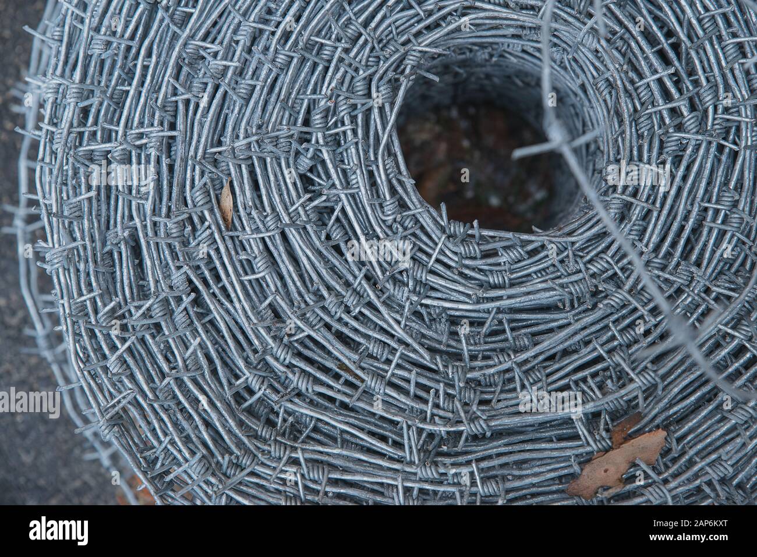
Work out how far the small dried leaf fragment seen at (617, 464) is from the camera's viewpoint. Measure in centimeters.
27.5 cm.
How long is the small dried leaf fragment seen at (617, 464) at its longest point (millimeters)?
40 mm.
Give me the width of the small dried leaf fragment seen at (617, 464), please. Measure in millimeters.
19 mm.
